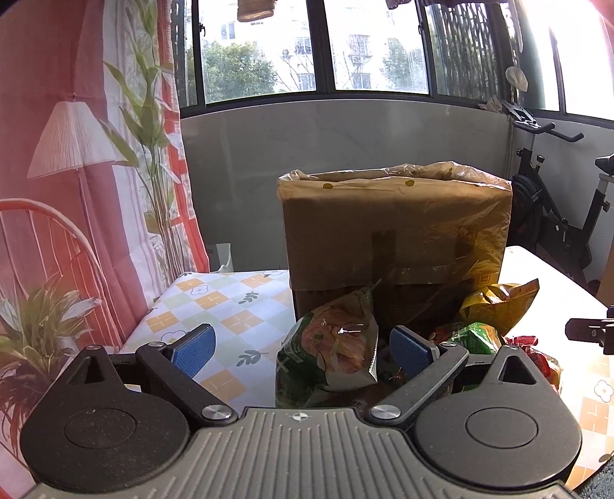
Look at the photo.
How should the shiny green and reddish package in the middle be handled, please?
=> Grip it gently to avoid crushing it
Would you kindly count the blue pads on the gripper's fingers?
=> There are two blue pads.
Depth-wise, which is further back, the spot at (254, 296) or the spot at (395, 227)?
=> the spot at (254, 296)
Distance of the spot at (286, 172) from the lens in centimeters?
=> 150.5 cm
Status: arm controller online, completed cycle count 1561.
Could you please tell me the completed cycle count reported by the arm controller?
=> The completed cycle count is 1561 cycles.
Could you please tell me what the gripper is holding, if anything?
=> Nothing at the moment
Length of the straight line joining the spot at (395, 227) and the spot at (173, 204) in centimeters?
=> 62.4 cm
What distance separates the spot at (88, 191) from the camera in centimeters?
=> 37.9 cm
